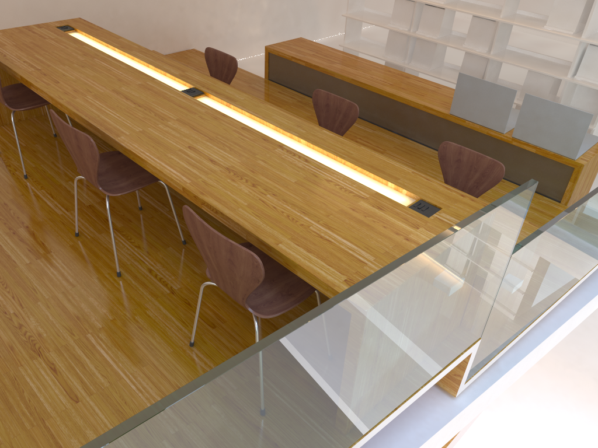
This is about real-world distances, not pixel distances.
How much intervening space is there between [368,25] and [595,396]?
6071mm

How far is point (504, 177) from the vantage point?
393 centimetres

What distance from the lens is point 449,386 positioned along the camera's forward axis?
236 centimetres

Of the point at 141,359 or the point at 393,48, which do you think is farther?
the point at 393,48

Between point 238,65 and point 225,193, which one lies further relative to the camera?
point 238,65

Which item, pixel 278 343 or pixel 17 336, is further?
pixel 17 336

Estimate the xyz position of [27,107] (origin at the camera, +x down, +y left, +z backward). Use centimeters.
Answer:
(-67, 154, -295)

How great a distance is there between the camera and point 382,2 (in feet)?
27.1

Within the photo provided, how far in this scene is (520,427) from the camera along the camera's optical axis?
4.84m

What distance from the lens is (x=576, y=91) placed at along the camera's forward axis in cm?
468

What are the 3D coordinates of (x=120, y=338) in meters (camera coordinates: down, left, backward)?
(0.46, 0.72, -2.09)

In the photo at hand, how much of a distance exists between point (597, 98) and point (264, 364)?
15.2 feet

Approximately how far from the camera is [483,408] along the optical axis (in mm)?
2608

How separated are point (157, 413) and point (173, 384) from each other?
1.01 metres

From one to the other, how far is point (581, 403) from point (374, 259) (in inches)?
181

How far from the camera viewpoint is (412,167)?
13.1 feet

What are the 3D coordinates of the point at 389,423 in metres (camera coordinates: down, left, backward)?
(0.86, -0.39, -2.23)

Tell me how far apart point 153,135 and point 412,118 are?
2658 millimetres

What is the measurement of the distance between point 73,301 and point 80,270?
0.68ft

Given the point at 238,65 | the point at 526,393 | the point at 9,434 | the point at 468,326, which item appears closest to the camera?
the point at 9,434

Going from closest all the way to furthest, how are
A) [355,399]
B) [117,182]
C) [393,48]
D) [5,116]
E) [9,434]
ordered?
1. [355,399]
2. [9,434]
3. [117,182]
4. [5,116]
5. [393,48]

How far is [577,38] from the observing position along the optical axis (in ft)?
13.8

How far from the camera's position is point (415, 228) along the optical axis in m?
1.76
